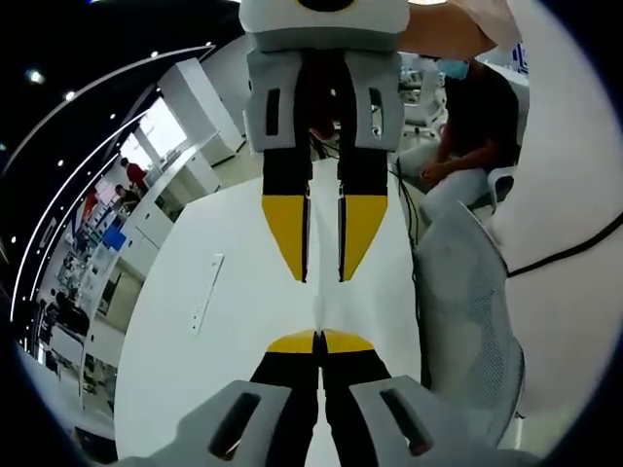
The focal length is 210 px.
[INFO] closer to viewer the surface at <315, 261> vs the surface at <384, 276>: the surface at <384, 276>
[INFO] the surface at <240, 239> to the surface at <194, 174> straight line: 270.0cm
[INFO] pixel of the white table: <185, 379>
